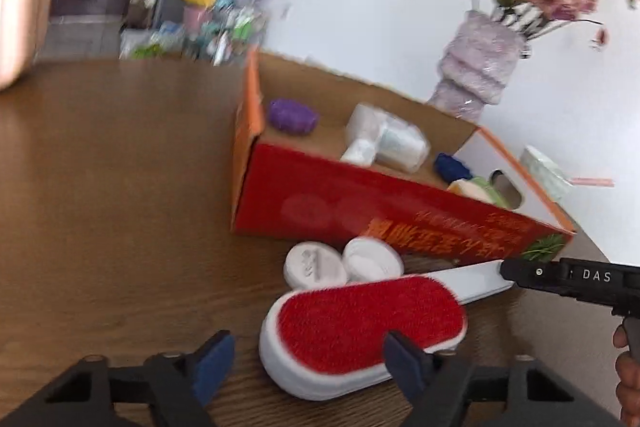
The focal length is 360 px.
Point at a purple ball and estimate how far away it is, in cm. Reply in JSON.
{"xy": [289, 115], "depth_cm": 35.7}
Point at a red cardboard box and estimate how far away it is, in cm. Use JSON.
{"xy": [292, 187], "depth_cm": 21.2}
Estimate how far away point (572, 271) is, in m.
0.20
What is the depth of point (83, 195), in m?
0.21
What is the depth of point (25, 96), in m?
0.27
